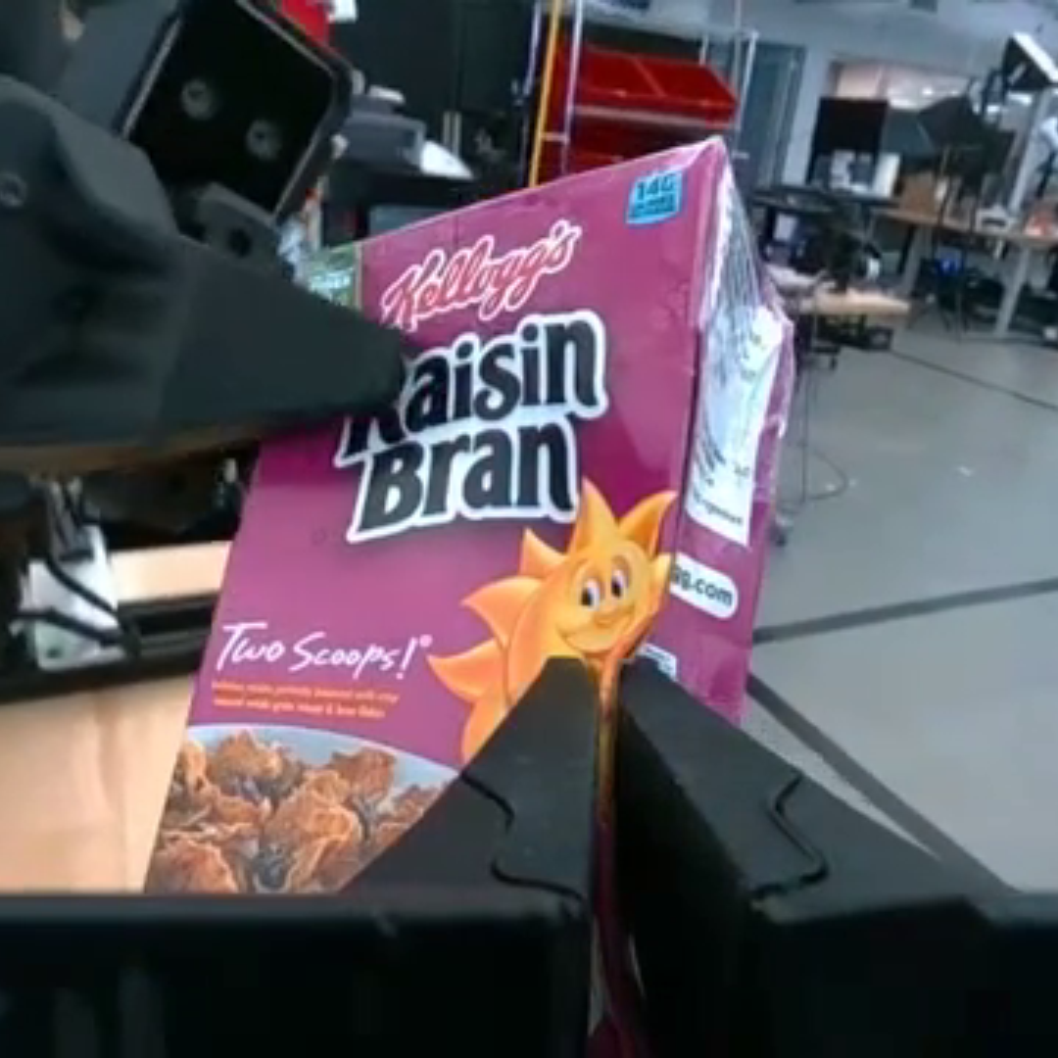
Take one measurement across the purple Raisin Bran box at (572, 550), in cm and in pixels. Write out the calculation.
True size ≈ 7.3 cm
Edges: (257, 470), (753, 596)
Size in pixels = √((753 − 257)² + (596 − 470)²) = 512 px
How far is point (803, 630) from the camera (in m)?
2.512
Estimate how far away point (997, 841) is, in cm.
181.5
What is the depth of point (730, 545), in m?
0.117
